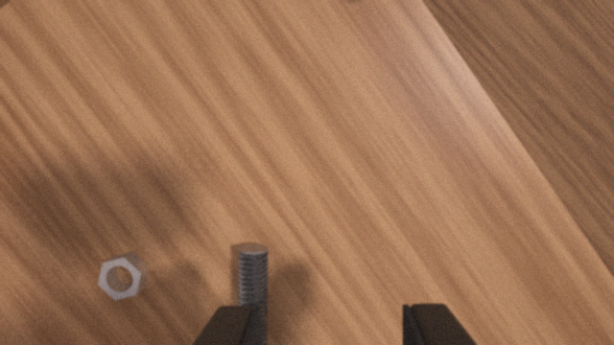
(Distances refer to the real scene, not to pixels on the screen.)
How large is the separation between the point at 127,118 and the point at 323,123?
79mm

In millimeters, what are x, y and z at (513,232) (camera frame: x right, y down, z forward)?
(82, 24, 172)

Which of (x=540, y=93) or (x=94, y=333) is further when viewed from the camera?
(x=94, y=333)

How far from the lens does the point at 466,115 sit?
0.167 metres

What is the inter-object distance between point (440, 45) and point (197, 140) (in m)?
0.101

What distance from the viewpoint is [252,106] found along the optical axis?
171 mm

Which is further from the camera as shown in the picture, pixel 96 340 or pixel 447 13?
pixel 96 340

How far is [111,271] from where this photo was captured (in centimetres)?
17.8

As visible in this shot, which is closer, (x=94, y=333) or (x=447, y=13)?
(x=447, y=13)

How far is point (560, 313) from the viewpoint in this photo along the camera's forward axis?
0.575ft

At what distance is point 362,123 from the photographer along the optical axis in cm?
17.0

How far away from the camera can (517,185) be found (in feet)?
0.557

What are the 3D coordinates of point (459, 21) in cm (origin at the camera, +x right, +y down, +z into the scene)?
(5.7, -5.7, 16.3)

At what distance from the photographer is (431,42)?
16.5cm

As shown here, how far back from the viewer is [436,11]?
0.536ft

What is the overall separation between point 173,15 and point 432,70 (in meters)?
0.102

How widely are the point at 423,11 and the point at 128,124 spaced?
123 mm
